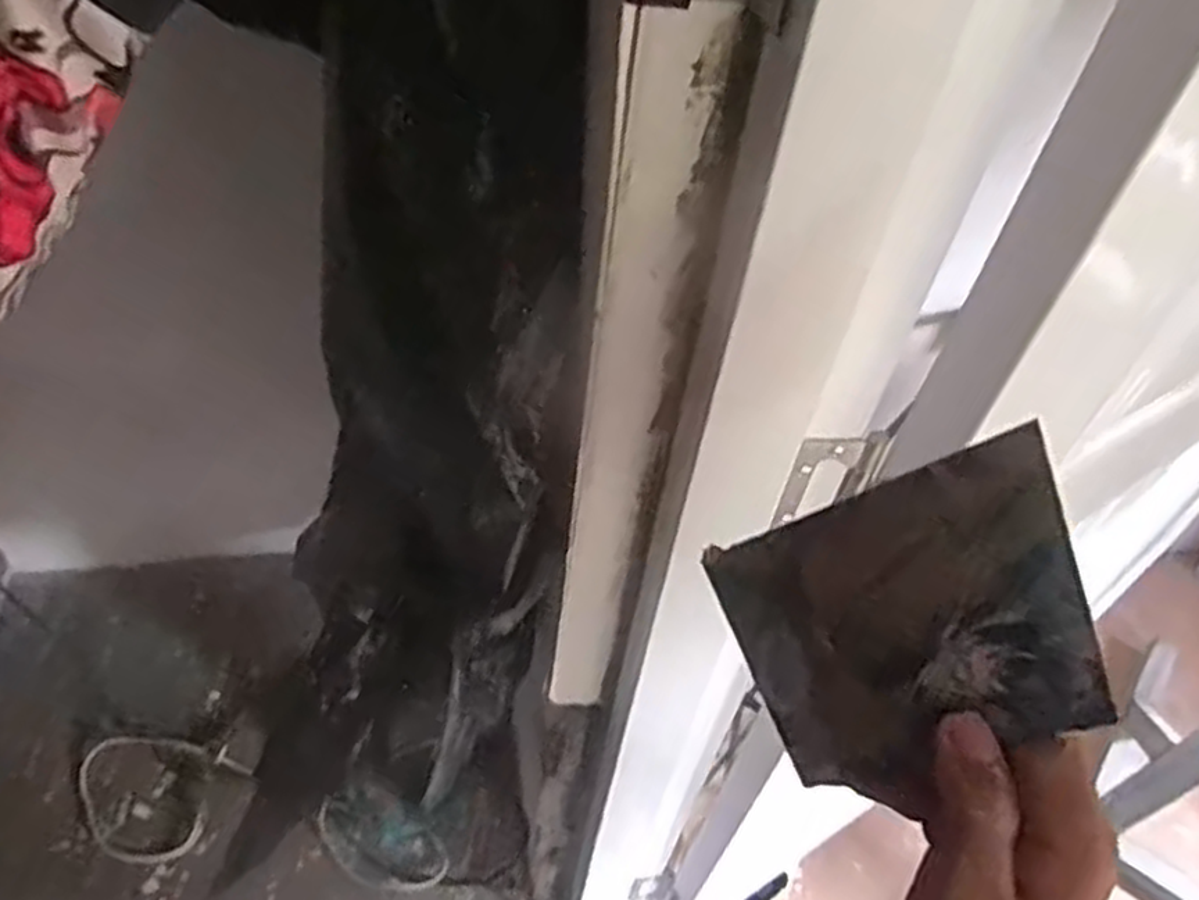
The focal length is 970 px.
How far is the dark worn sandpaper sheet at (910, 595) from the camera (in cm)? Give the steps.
Opposite edges: (764, 704), (1081, 579)
Physical span ≈ 12.4 cm
Apparent span = √((1081 - 764)² + (704 - 579)²) = 341 px
Distance = focal length × physical span / apparent span = 970 × 12.4 / 341 = 35.3 cm
